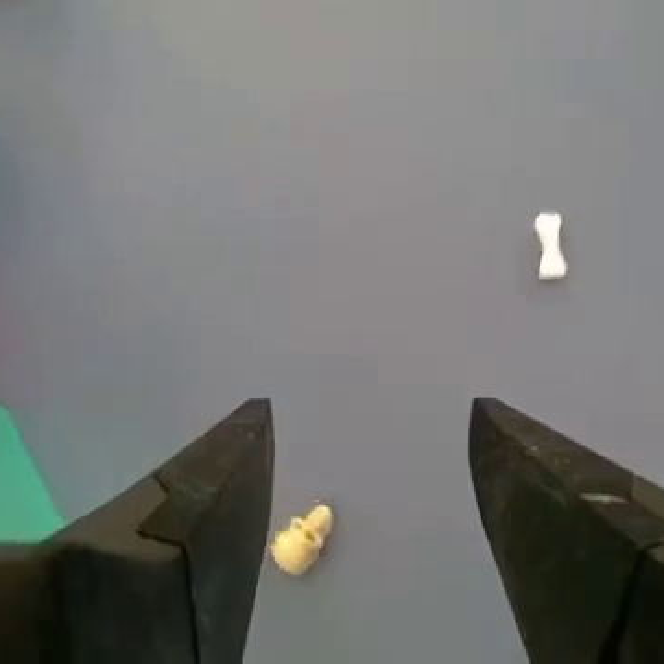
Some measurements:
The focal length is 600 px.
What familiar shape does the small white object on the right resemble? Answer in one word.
Bone
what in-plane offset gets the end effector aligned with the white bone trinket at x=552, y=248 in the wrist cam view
Right by 3.0 inches, then up by 0.3 inches
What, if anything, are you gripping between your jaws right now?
Nothing; the jaws are open
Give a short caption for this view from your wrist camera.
Open gripper above two small trinkets
